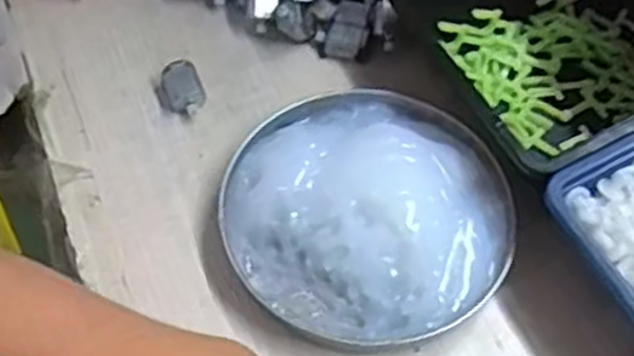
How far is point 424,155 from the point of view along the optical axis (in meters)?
0.420

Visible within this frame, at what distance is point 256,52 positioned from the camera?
492mm

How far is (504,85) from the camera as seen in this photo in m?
0.472

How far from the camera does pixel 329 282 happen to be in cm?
40.4

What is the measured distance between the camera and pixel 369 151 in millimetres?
421

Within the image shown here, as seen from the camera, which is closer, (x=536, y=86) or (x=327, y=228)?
(x=327, y=228)

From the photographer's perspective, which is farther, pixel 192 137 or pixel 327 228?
pixel 192 137

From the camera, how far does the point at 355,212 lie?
40.3 cm

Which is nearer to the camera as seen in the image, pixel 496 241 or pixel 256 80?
pixel 496 241

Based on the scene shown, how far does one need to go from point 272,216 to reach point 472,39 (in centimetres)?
17.2

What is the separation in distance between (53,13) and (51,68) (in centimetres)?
4.1

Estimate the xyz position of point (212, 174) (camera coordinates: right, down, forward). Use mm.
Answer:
(-55, -2, 433)

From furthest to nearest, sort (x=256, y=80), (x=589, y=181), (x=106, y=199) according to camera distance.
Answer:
(x=256, y=80) → (x=106, y=199) → (x=589, y=181)

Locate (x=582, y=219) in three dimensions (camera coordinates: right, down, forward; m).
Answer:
(0.122, 0.019, 0.375)

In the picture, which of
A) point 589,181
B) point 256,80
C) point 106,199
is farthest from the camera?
point 256,80

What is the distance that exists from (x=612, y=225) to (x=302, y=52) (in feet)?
0.697

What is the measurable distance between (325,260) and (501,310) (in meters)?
0.091

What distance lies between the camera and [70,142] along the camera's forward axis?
452 millimetres

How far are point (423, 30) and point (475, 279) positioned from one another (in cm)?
15.9

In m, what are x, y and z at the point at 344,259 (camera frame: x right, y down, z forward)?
(0.014, 0.040, 0.402)

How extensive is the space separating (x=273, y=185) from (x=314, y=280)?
5.2 centimetres

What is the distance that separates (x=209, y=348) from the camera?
268mm

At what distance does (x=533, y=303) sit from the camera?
1.330ft
